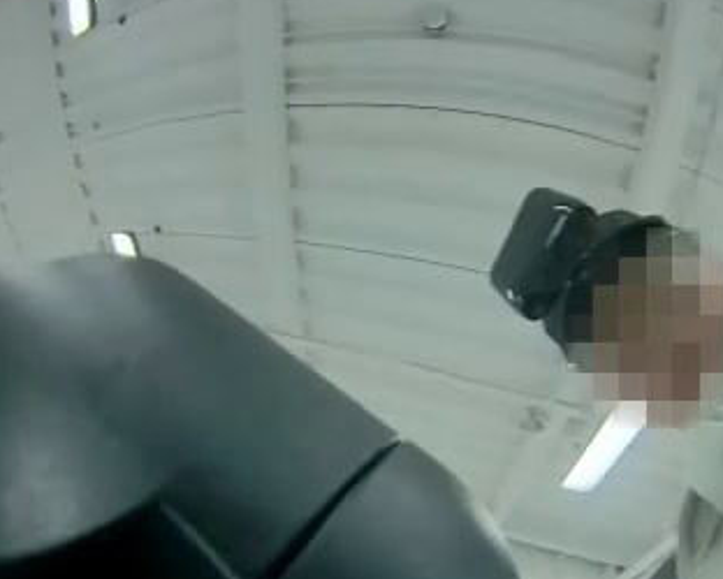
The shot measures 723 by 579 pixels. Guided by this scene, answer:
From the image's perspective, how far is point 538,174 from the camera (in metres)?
1.476

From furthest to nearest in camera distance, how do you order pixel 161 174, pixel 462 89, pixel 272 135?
1. pixel 161 174
2. pixel 272 135
3. pixel 462 89

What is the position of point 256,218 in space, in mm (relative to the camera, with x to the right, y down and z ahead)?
(-592, -417, 2036)

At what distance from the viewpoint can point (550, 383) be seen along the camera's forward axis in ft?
5.913

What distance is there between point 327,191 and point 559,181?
1086mm

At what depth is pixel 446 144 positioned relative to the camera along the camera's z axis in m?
1.581

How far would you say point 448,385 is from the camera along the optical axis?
6.845 feet

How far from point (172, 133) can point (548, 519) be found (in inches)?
148.24

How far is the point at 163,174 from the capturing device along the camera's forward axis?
7.032 feet

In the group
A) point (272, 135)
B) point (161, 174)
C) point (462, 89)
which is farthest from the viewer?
point (161, 174)

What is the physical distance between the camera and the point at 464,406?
2.098 m

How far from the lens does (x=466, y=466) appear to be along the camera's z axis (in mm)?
2315

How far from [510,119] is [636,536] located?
9.898ft

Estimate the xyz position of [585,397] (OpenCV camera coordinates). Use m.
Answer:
(1.190, 0.501, 1.607)

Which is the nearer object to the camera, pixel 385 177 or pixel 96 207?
pixel 385 177

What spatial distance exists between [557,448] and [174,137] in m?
3.025

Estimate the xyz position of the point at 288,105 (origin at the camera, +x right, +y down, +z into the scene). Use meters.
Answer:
(-0.346, -0.919, 1.736)

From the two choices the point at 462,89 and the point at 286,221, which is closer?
the point at 462,89

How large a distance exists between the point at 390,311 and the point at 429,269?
1.143 ft

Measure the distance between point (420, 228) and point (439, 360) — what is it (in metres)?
0.777

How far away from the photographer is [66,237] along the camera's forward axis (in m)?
2.602

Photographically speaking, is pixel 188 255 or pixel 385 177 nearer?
pixel 385 177

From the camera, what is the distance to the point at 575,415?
66.70 inches
